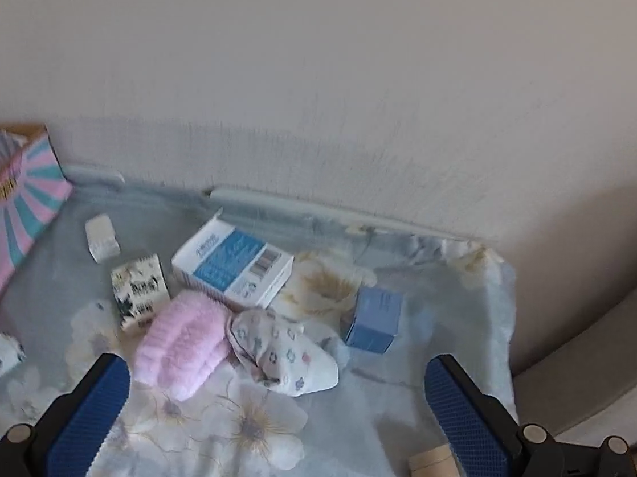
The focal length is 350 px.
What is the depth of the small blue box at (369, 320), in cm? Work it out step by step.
Real span ≈ 4.8 cm
Opposite edges: (363, 350), (378, 287)
Apparent span = √((378 - 363)² + (350 - 287)²) = 65 px
Depth = focal length × real span / apparent span = 350 × 4.8 / 65 = 25.8 cm
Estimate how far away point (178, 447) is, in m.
0.21
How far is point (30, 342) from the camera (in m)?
0.24
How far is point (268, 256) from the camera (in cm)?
28.2
